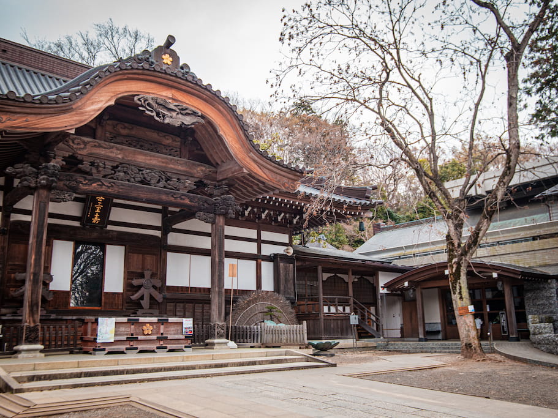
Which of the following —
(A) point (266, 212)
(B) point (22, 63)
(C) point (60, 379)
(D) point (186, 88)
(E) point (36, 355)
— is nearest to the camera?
(C) point (60, 379)

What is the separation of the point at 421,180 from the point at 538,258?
34.0 ft

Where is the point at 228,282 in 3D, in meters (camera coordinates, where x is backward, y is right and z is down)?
(-14.39, -1.56, 2.25)

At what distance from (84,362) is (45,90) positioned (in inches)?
279

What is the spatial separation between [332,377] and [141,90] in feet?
22.1

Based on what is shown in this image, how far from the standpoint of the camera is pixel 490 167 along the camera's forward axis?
3246 cm

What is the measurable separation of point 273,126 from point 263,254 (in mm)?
13249

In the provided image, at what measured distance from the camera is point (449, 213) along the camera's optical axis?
1264 centimetres

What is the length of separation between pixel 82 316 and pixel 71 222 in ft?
7.50

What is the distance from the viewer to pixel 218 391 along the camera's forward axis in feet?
21.0

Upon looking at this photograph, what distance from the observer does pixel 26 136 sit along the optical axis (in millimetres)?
8560

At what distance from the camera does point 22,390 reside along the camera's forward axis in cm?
596

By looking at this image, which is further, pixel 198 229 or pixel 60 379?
pixel 198 229

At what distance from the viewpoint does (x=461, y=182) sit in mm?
27256

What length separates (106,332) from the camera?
8834 mm

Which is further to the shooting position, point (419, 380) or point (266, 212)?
point (266, 212)

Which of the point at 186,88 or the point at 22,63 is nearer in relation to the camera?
the point at 186,88

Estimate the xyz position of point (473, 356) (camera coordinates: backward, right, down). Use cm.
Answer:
(-1191, 496, 377)

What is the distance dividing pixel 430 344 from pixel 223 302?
8.56 metres

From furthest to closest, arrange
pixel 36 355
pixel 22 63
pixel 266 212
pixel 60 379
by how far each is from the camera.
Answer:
pixel 266 212, pixel 22 63, pixel 36 355, pixel 60 379

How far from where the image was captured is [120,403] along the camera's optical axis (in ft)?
18.6

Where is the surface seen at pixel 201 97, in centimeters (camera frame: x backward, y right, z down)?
(-1039, -171, -248)

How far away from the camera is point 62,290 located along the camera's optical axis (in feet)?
36.2
